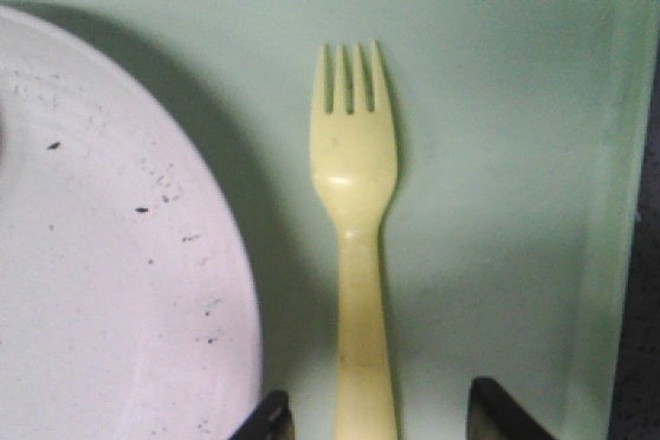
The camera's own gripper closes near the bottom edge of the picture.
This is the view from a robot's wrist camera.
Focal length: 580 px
Along the tool axis, the cream-white speckled plate @ (108, 308) sits beyond the tool tip by 2.7 inches.
The forward offset of the yellow fork @ (357, 308) from the gripper's fingertips along the approach axis is 2.5 inches.
I need to move sideways to line up with the cream-white speckled plate @ (108, 308), and the move is 3.4 inches to the left.
The side-to-side move that centers the gripper on the yellow fork @ (357, 308) is 0.3 inches to the left.
